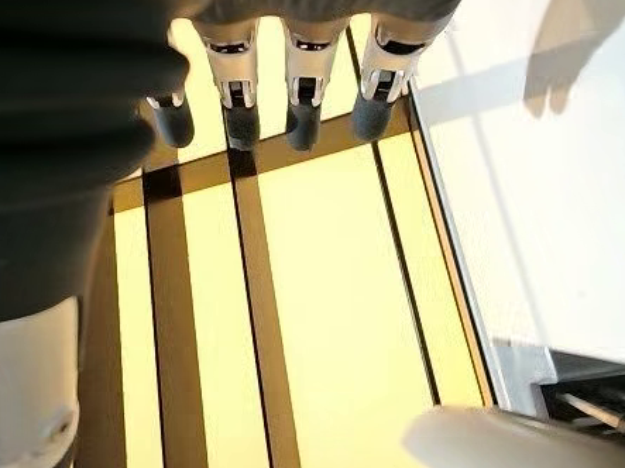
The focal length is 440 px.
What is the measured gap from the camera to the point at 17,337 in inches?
2.41

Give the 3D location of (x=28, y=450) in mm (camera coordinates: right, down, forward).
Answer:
(-48, 37, 69)

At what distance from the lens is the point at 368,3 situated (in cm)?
9.0

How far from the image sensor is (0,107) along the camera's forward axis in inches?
1.87

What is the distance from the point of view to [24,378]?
0.06 meters

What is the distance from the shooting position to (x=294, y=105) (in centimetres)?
17.0

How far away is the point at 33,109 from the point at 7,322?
0.03m

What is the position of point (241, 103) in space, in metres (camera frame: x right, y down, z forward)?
(-0.025, -0.046, 0.159)

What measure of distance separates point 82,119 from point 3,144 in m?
0.01

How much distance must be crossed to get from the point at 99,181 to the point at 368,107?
0.388 ft

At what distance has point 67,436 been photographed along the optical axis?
0.07 metres

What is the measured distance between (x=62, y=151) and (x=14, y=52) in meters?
0.01

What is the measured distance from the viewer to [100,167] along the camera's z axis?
59mm

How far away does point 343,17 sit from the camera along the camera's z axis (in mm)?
94

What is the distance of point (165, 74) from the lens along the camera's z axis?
6.3 cm

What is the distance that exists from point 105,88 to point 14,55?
11 millimetres

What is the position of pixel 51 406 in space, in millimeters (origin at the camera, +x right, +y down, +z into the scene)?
(-44, 30, 69)
